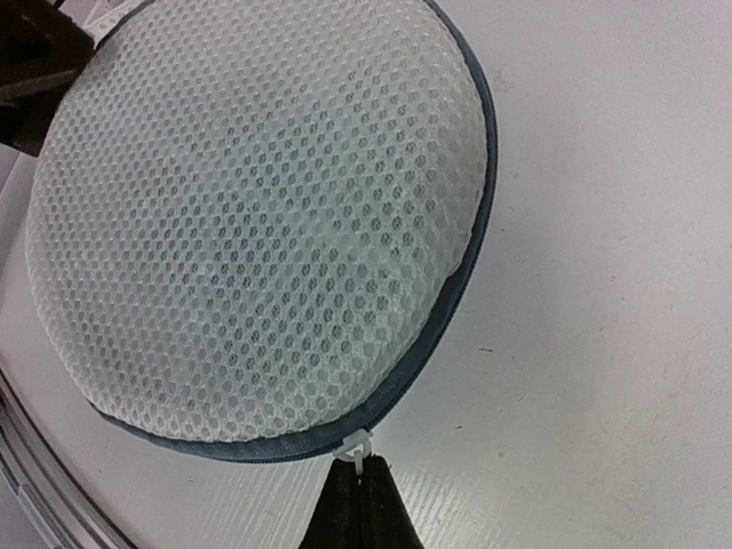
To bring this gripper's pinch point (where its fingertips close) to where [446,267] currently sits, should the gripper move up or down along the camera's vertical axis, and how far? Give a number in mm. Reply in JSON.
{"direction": "up", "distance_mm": 53}

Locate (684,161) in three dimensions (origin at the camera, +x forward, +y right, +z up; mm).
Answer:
(189, 214, 75)

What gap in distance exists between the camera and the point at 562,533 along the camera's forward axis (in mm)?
162

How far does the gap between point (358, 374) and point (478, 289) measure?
0.128 meters

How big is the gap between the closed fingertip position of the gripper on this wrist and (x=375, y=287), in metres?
0.050

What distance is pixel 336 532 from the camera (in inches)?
2.41

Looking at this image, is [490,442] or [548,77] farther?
[548,77]

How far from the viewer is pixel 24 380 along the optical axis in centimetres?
30.3

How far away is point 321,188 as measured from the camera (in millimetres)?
122

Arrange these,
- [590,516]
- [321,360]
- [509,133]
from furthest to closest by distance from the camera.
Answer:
[509,133]
[590,516]
[321,360]

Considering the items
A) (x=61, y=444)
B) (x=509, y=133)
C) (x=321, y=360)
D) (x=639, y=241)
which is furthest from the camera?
(x=61, y=444)

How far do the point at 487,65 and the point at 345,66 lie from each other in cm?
17.1

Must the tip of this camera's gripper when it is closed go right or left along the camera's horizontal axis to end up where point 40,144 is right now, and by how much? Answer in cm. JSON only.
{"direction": "left", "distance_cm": 16.0}

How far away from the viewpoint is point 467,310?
8.21 inches

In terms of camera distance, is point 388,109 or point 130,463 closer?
point 388,109

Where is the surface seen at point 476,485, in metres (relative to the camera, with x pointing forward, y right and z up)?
(0.183, 0.063, -0.112)

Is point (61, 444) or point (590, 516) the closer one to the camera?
point (590, 516)

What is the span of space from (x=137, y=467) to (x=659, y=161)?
42.2cm

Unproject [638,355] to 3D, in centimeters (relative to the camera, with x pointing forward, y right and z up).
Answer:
(17.5, 15.3, -4.4)

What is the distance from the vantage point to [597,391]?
17.7cm

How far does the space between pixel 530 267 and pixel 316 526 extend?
0.599ft

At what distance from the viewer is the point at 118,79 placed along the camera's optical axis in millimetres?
142

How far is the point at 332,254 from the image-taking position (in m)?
0.116

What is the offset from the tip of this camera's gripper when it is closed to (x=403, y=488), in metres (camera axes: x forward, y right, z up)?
(0.099, 0.024, -0.065)

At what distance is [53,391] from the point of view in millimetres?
285

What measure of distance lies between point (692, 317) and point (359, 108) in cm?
21.3

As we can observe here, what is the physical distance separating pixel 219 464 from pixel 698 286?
317 millimetres
